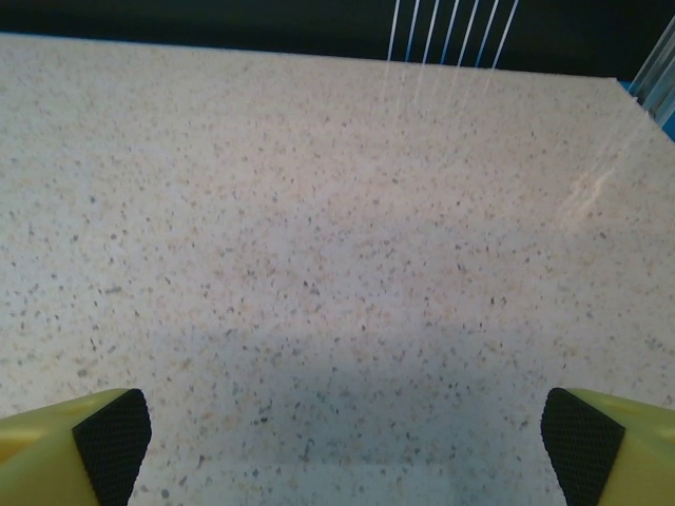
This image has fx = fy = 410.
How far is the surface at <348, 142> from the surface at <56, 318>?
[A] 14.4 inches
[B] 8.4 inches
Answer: B
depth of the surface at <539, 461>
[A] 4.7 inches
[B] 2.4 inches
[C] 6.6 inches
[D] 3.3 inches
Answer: C
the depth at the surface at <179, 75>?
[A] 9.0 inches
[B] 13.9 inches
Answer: B
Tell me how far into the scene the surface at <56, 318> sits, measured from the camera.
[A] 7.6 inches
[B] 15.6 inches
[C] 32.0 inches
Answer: A
